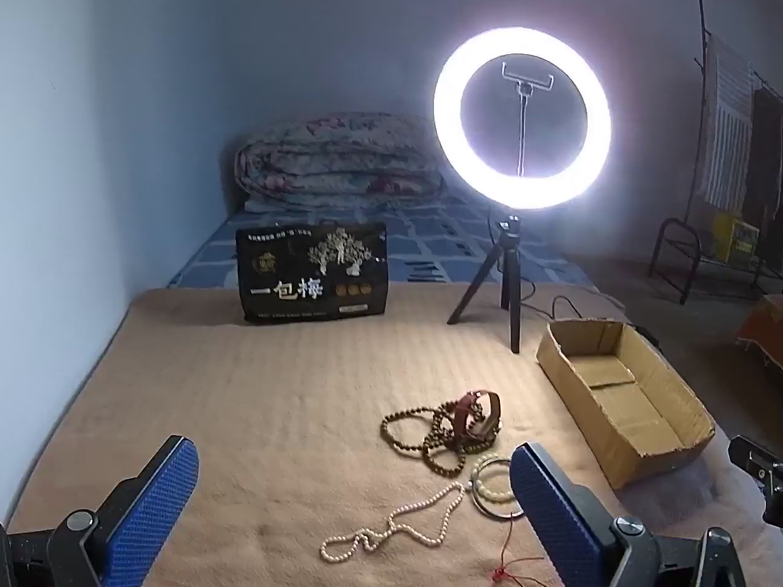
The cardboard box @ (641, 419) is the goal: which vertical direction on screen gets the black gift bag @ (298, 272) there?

down

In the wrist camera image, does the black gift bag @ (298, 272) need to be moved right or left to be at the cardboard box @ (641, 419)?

right

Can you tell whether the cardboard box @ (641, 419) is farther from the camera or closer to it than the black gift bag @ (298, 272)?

closer

